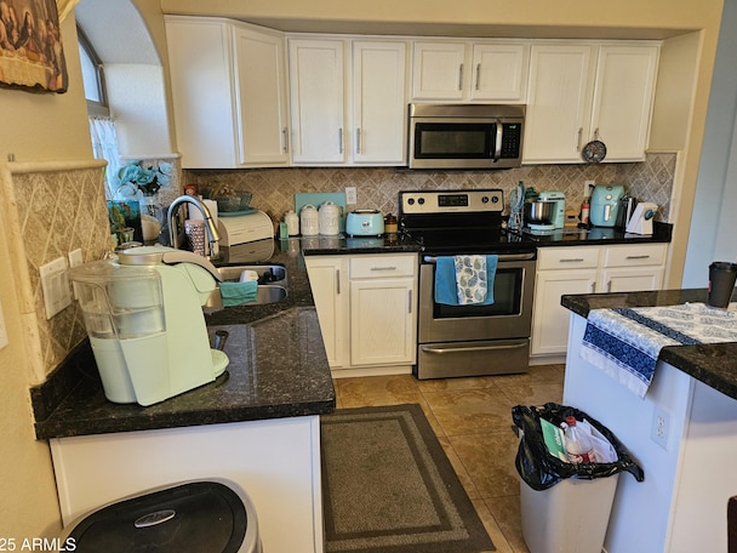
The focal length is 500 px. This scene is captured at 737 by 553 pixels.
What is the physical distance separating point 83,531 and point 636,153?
385 centimetres

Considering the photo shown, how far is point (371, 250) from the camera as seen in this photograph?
3.15 m

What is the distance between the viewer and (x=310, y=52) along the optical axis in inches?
125

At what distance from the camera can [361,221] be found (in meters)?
3.45

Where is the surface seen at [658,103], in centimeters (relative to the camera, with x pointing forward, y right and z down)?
(351, 201, -119)

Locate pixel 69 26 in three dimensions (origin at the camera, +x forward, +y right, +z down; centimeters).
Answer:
(137, -81, -68)

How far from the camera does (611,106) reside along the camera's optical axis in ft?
11.5

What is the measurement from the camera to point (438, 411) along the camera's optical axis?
2.99 metres

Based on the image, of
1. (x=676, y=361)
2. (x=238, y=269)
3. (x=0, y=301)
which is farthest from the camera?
(x=238, y=269)

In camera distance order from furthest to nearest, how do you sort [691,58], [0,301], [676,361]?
[691,58], [676,361], [0,301]

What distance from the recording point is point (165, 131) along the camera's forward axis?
281cm

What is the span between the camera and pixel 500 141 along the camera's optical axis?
3.38 m

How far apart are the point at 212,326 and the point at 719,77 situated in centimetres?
469

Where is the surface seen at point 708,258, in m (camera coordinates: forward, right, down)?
(4.52, 3.04, -0.16)

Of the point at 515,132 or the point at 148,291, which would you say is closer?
the point at 148,291

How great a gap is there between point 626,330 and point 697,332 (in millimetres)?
208

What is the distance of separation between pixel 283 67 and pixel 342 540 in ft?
8.73

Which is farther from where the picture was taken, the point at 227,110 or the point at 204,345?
the point at 227,110

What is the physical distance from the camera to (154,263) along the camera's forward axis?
1193 mm

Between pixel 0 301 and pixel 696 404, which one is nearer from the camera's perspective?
pixel 0 301

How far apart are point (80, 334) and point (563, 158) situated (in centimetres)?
321

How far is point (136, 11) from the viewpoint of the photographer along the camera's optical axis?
237 centimetres

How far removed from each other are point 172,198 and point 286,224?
0.79 meters
